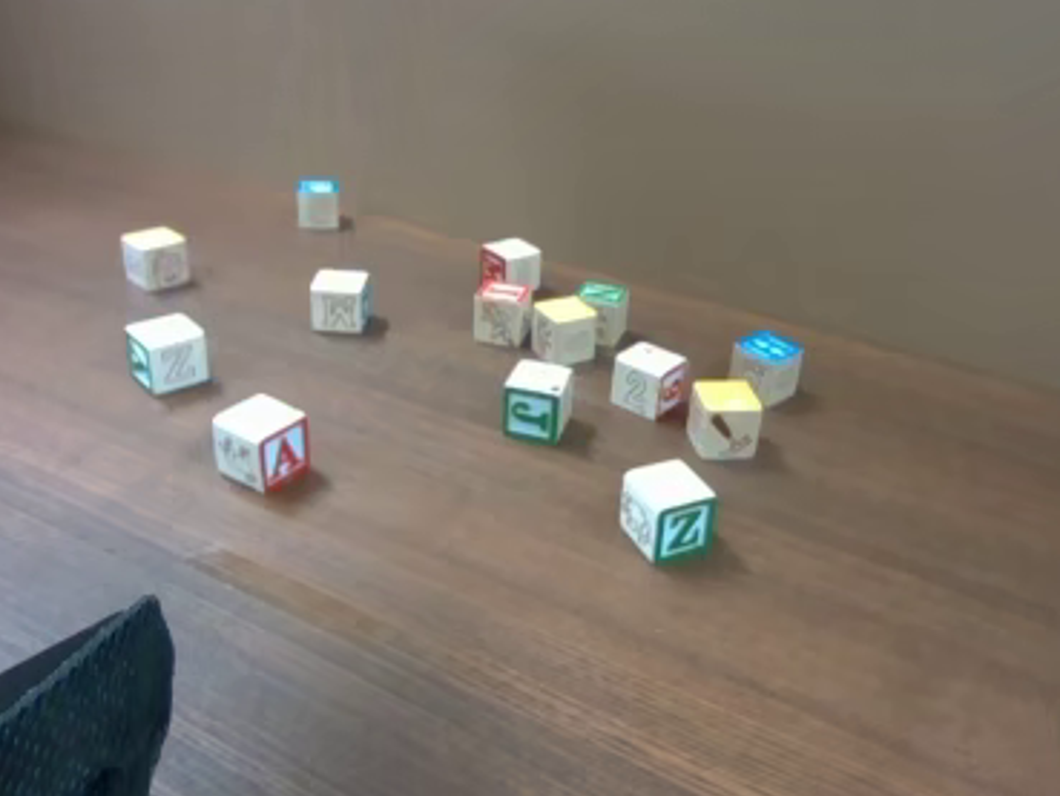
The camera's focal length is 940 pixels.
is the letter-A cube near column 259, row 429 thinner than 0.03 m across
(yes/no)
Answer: No
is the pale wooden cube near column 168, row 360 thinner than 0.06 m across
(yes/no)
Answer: Yes
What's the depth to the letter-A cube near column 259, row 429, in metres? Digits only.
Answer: 0.413
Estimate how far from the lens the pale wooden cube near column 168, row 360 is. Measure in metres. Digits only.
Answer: 0.481
